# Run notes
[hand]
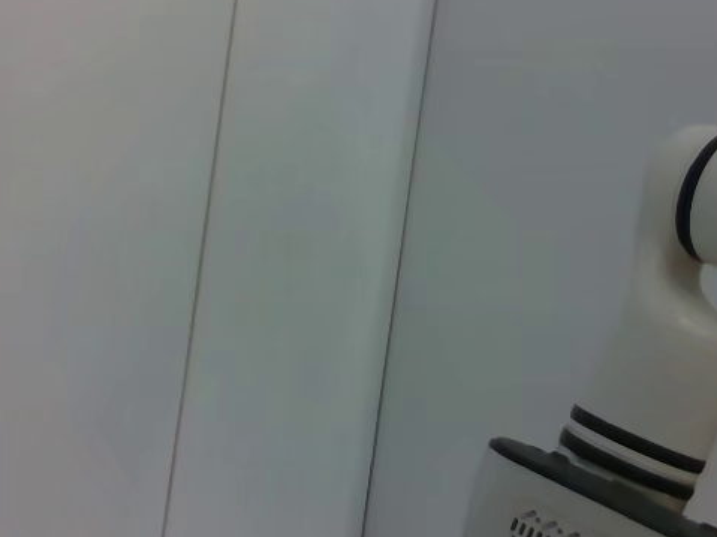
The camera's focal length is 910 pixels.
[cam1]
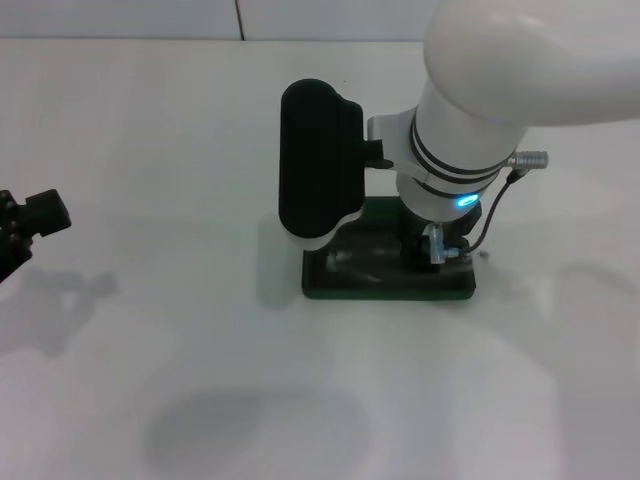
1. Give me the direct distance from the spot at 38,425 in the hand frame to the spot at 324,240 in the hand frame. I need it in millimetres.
385
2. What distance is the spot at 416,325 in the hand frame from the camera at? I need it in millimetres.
1055
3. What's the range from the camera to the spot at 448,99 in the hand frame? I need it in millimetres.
1060
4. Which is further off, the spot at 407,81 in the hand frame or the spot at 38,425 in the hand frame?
spot at 407,81 in the hand frame
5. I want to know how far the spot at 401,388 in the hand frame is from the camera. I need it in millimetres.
1056
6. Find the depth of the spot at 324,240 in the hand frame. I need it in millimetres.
901
